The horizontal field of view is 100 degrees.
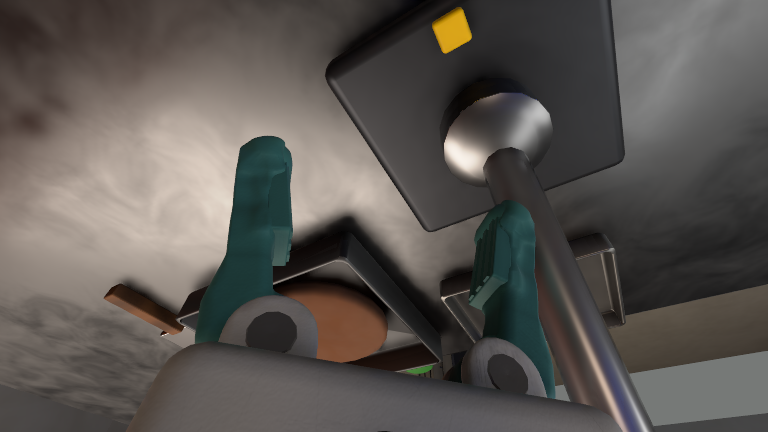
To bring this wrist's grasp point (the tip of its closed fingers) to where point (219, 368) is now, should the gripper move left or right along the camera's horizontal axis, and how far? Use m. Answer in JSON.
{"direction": "left", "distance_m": 0.024}

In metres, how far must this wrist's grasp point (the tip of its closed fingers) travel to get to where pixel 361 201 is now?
0.156

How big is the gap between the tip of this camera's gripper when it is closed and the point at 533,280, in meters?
0.056

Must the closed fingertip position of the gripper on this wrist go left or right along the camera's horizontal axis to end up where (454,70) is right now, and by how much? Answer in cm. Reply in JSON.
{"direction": "right", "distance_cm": 3.7}

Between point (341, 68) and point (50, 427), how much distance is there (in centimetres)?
348.8

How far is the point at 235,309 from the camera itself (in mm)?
66

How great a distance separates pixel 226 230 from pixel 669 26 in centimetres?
35.3

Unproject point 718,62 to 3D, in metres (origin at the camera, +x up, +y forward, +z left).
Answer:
(0.093, 0.198, -0.203)

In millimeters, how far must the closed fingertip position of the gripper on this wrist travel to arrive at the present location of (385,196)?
150

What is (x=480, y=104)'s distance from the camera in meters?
0.166

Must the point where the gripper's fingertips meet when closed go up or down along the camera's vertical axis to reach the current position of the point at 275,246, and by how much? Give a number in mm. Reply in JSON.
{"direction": "down", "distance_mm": 17}

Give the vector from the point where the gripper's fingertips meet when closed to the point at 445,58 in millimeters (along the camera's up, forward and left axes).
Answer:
(77, 55, -31)

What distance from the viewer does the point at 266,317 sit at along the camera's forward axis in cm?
6.4

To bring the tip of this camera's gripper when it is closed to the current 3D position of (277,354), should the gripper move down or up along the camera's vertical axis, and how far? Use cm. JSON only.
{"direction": "down", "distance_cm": 2.9}

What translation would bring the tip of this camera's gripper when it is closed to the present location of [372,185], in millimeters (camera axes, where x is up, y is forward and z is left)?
(16, 143, 12)

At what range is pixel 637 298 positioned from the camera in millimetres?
358

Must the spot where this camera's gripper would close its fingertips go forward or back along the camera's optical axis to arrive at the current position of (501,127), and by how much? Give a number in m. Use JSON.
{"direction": "forward", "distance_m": 0.047}

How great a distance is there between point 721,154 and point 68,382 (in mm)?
910

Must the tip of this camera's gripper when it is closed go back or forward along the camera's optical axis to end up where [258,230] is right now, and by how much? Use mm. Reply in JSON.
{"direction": "back", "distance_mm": 41}

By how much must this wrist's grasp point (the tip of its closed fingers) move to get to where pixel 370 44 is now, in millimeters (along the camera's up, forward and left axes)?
(84, 55, 10)
